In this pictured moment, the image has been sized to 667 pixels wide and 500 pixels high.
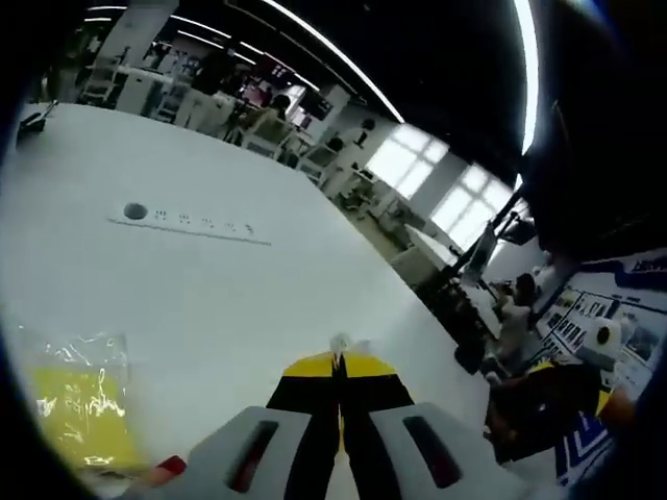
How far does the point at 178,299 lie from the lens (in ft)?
0.633

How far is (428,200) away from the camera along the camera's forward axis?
4.642 meters

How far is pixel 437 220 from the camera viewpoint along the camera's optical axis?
450.0cm

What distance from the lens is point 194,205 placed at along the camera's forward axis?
329 mm

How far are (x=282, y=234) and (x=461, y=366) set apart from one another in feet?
1.823

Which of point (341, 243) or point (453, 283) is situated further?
point (453, 283)

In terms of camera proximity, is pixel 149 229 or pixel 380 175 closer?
pixel 149 229

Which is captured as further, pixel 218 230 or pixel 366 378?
pixel 218 230

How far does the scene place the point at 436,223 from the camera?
177.32 inches

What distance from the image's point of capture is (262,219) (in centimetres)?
44.8

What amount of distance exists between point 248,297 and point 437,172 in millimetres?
5279

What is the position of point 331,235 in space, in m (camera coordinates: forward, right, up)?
(0.619, -0.017, 0.040)

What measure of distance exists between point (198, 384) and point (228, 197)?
0.388 metres

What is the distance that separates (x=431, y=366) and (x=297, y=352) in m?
0.308

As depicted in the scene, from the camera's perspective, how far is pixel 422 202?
15.491 feet

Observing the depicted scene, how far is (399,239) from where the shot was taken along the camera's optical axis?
4824mm

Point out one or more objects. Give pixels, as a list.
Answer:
- blue-and-white poster (638,321)

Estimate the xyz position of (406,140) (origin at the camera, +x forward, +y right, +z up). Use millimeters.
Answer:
(5018, 1788, 2854)
